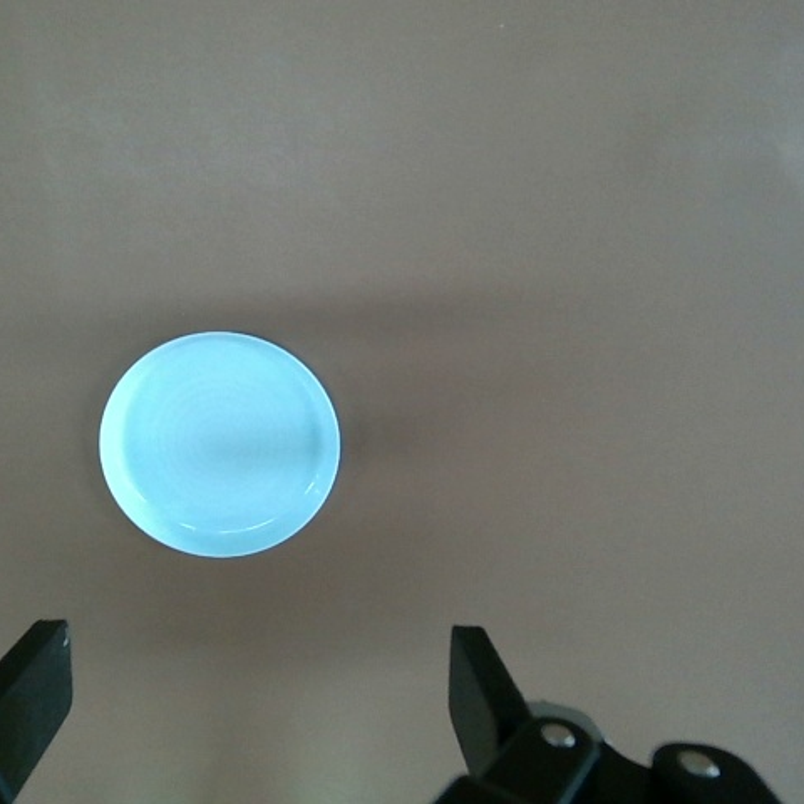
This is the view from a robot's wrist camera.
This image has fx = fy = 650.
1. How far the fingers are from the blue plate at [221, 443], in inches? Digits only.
14.2
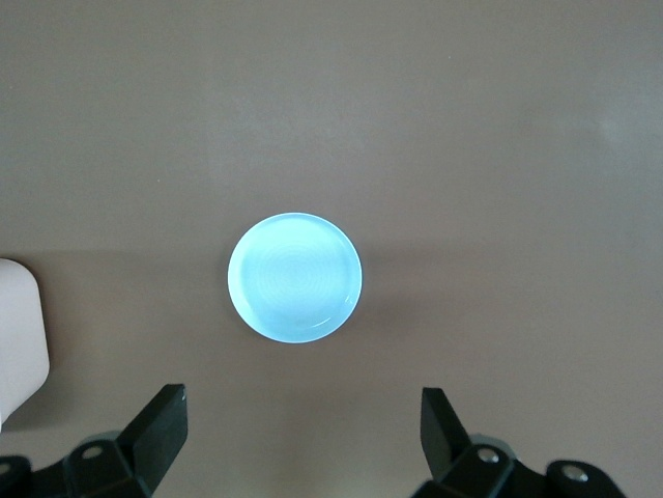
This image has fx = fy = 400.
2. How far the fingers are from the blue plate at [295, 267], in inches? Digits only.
16.2
